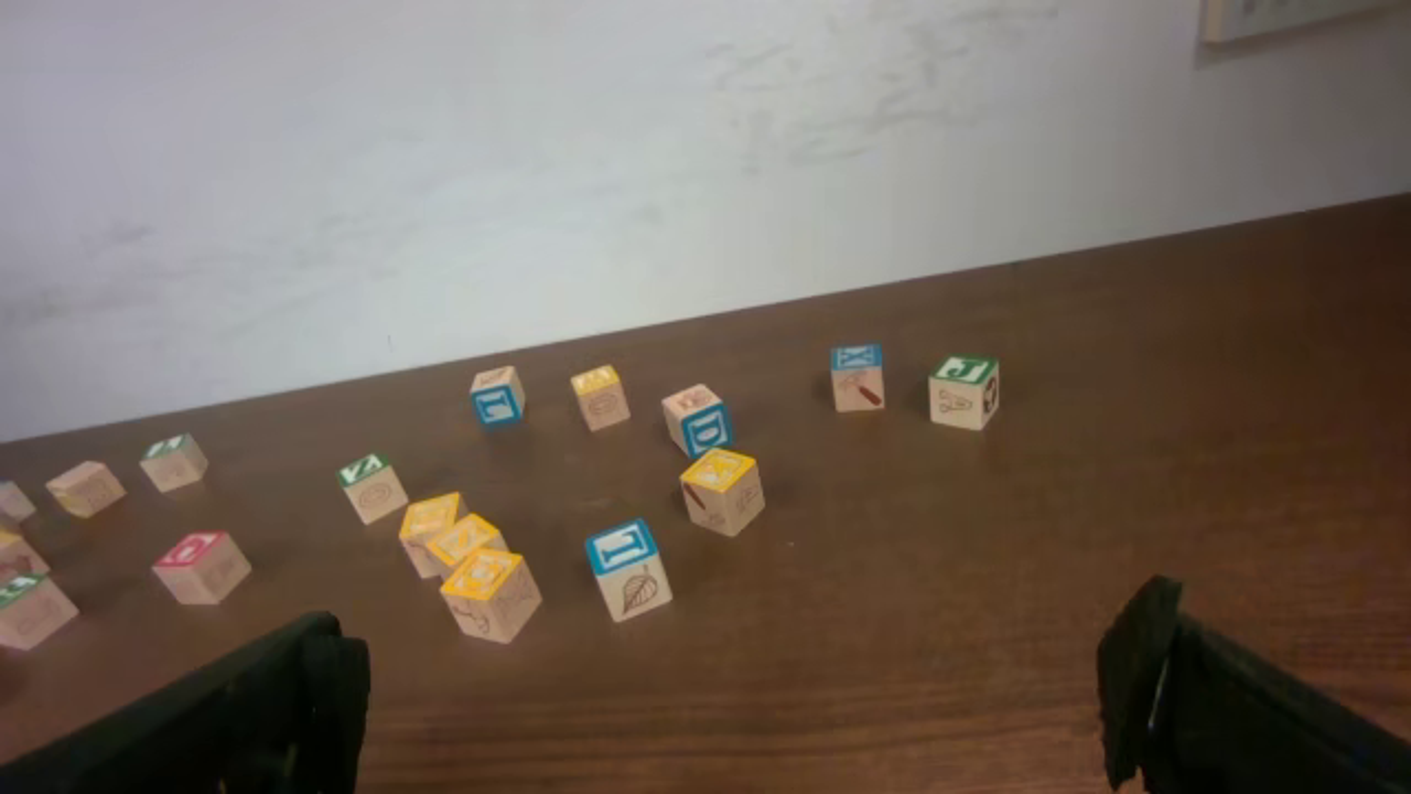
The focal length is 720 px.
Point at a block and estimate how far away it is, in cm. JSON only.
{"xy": [625, 559], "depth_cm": 33.0}
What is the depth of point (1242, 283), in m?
0.486
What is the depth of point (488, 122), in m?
0.559
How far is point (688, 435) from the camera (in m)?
0.436
